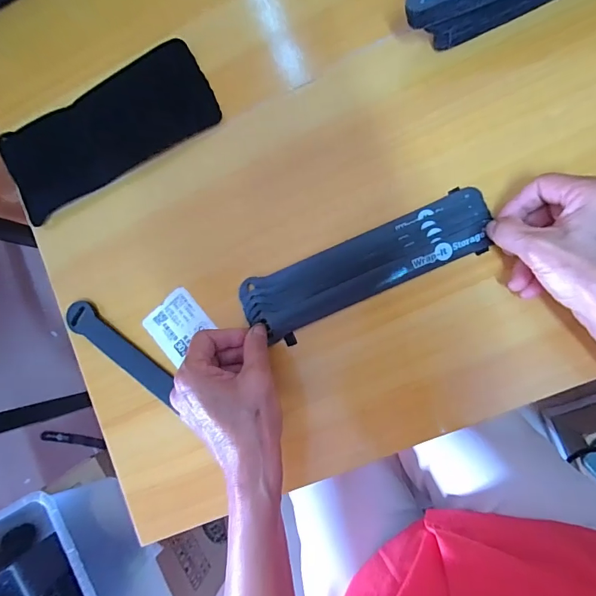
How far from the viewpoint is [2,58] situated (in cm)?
41.5

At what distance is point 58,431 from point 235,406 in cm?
91.5

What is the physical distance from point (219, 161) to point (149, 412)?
8.56 inches

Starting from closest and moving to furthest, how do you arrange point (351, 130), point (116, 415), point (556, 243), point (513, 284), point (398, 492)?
point (556, 243) < point (513, 284) < point (351, 130) < point (116, 415) < point (398, 492)

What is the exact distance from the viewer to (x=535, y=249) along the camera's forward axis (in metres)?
0.255

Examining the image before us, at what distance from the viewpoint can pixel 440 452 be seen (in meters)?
0.380

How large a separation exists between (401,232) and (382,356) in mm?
96

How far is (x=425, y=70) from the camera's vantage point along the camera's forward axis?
1.050ft

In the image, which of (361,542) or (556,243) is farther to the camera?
(361,542)

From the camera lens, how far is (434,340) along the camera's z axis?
1.021 ft

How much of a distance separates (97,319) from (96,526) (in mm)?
348

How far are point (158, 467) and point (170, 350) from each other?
98mm

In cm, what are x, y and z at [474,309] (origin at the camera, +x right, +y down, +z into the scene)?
(13.1, 0.9, 30.8)

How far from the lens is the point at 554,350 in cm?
29.8

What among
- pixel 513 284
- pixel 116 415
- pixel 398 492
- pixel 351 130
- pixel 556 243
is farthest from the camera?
pixel 398 492

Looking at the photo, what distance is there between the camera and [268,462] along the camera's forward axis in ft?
0.868

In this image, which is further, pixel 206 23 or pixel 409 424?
pixel 206 23

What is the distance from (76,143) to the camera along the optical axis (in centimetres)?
37.3

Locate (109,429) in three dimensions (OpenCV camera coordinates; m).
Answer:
(-0.161, 0.112, 0.355)

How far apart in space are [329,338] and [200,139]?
0.647 feet

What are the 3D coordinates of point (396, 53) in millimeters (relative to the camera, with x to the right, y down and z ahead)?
(76, -191, 327)

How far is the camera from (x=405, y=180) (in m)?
0.320
